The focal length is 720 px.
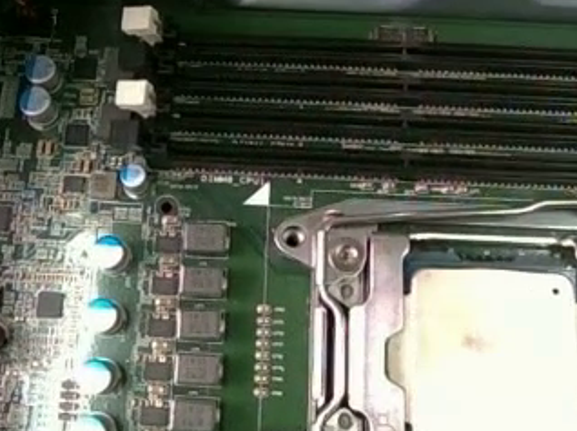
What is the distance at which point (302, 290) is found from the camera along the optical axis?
178 millimetres

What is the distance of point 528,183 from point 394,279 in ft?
0.15

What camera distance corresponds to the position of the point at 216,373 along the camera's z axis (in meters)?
0.17

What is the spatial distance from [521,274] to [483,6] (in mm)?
72

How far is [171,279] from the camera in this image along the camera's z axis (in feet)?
0.57

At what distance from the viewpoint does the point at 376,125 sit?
0.609 ft

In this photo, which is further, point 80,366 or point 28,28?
point 28,28

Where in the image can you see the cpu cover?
(481, 256)

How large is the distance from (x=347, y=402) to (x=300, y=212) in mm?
47

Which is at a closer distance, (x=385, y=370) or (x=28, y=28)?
(x=385, y=370)

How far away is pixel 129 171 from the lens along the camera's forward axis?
174 millimetres

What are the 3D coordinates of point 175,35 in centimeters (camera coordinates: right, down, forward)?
(-2.9, -4.6, 17.9)

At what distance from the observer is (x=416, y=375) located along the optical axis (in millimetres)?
168

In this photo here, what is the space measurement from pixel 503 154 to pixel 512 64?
2.5cm

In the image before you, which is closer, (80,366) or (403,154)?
(80,366)

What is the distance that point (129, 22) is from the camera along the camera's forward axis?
0.17 meters

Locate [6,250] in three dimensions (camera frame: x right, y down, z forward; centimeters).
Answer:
(-7.1, 0.9, 17.7)

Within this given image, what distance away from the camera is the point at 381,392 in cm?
16.7
